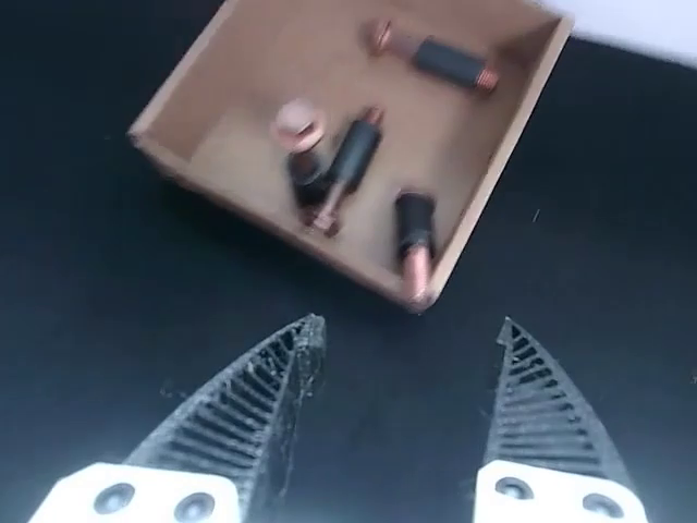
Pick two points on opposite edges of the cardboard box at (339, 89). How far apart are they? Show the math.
Real span ~ 15.4 cm
Endpoints: (209, 24), (501, 170)
Apparent span = sqrt((501 - 209)**2 + (170 - 24)**2) = 326 px
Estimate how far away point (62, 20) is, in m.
0.288
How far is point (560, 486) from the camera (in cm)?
7.8
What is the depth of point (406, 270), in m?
0.208
